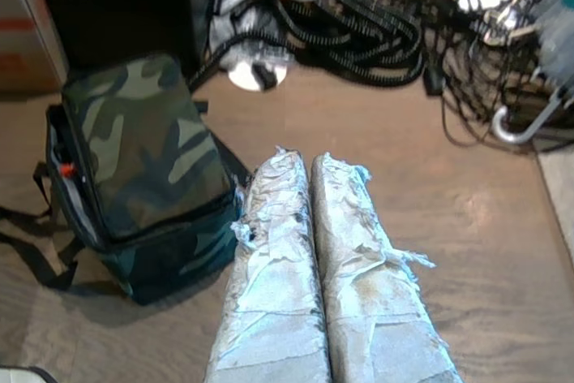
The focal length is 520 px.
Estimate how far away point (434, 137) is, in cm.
96.6
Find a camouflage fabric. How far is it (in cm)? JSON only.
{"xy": [150, 157], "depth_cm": 71.7}
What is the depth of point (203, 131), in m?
0.734
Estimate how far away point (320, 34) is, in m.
1.051
